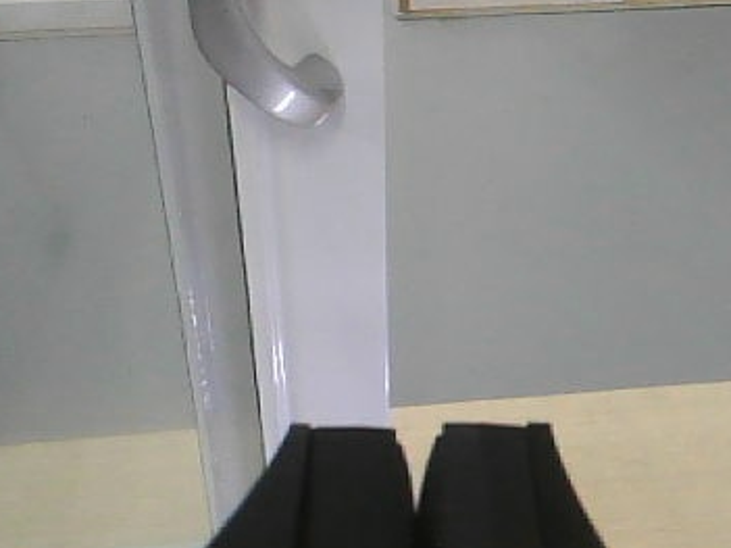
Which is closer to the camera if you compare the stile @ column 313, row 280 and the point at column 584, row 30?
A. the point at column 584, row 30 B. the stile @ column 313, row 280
B
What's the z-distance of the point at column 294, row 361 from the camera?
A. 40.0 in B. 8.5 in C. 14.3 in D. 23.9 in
D
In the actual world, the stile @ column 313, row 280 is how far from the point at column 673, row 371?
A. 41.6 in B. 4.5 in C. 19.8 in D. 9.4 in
A
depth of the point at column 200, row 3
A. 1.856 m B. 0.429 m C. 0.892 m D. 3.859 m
B
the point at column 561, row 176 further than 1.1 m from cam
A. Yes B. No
A
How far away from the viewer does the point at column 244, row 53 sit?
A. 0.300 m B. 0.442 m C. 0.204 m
B
